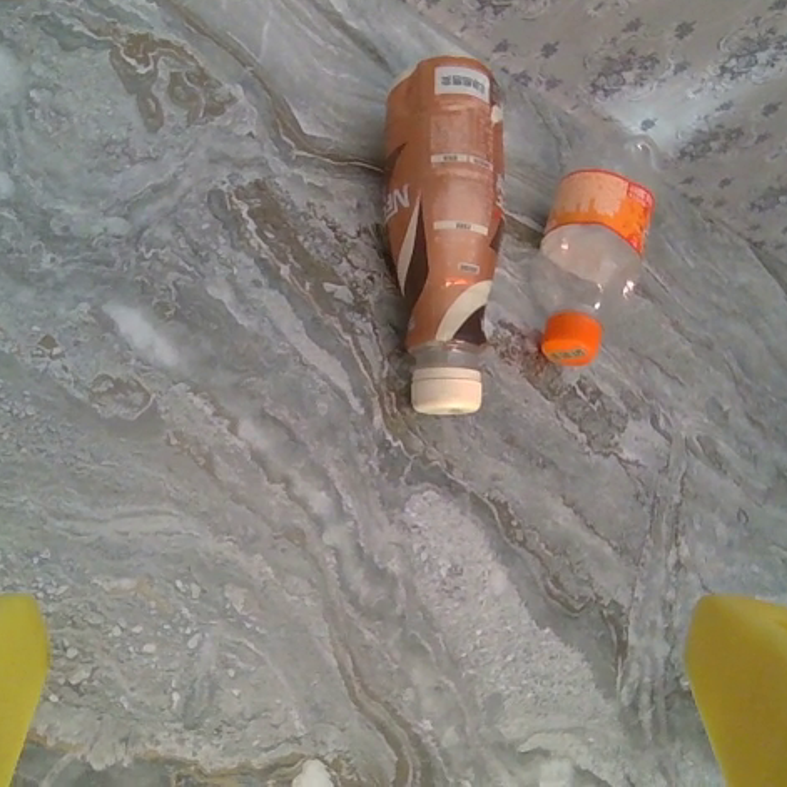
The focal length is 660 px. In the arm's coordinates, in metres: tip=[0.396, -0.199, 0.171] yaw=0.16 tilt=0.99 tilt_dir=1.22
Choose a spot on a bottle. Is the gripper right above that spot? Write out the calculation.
Bottle: pixel (445, 114)
Where the gripper would land: (86, 637)
Gap right in the picture ≈ 0.109 m
Gap up in the picture ≈ 0.223 m
Picture right, in the arm's axes = (cos(yaw), sin(yaw)) = (cos(0.16), sin(0.16)) = (0.987, 0.159)
Picture up, in the arm's axes = (-sin(yaw), cos(yaw)) = (-0.159, 0.987)
Move = gap right × picture right + gap up × picture up = 0.109 × (0.987, 0.159) + 0.223 × (-0.159, 0.987) = (0.072, 0.237) m
Goal = tip + move = (0.396, -0.199) + (0.072, 0.237) = (0.468, 0.038) m
Distance to move = √(0.072² + 0.237²) = 0.248 m
Lined up (within 0.02 m)? 0.248 ≥ 0.02, so no
